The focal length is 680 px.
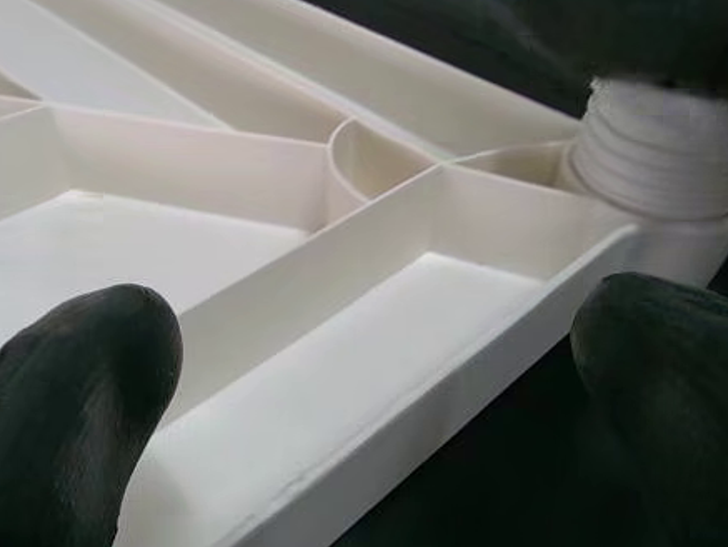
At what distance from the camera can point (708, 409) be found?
7.4 cm

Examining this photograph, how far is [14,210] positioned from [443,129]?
0.467 feet

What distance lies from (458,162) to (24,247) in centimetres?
12.8

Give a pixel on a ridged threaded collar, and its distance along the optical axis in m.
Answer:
[667, 150], 0.159 m

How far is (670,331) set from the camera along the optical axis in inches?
3.19

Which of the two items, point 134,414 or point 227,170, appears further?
point 227,170

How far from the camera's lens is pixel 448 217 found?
0.615 ft

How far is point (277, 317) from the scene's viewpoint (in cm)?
16.0

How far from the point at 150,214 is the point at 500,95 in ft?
0.381

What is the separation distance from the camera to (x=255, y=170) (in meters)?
0.195

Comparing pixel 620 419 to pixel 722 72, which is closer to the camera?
pixel 620 419

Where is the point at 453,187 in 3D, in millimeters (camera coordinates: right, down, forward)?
(24, -23, 182)

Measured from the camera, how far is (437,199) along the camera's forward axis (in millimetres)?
185

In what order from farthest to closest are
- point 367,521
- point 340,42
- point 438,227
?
point 340,42 > point 438,227 > point 367,521

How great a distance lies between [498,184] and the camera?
6.92 inches

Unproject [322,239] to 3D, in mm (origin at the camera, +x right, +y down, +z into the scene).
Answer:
(-10, -8, 160)

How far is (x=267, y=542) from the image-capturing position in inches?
4.20

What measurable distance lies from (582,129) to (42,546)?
15.6 centimetres
